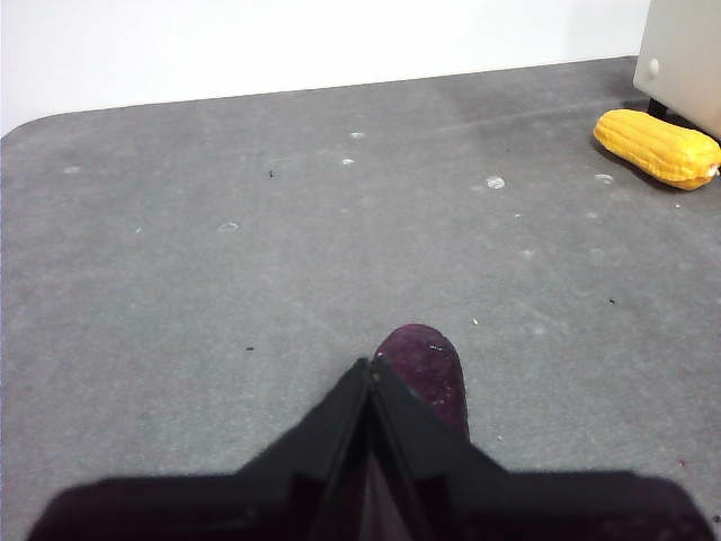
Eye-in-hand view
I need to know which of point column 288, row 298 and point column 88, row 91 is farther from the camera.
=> My answer is point column 88, row 91.
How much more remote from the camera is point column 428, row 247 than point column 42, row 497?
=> 144 mm more distance.
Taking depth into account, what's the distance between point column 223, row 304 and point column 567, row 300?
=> That's roughly 218 mm.
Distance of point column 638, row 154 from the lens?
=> Estimated at 431 mm.
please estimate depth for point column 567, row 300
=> 315 mm, roughly.
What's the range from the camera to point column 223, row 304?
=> Estimated at 334 mm.
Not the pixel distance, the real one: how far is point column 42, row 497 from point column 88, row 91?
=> I'd say 619 mm.
